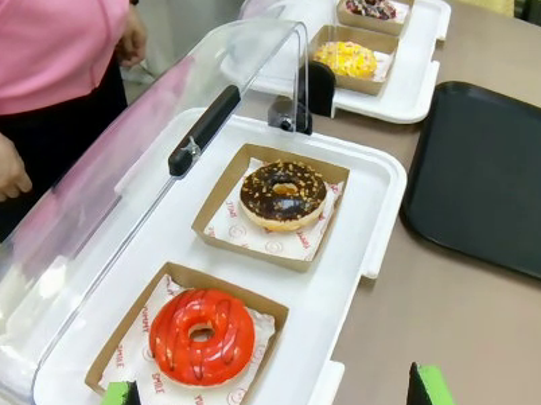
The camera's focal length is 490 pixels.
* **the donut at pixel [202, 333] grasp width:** 4 inches
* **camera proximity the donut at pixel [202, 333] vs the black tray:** the donut
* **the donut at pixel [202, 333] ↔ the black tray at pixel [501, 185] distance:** 17 inches
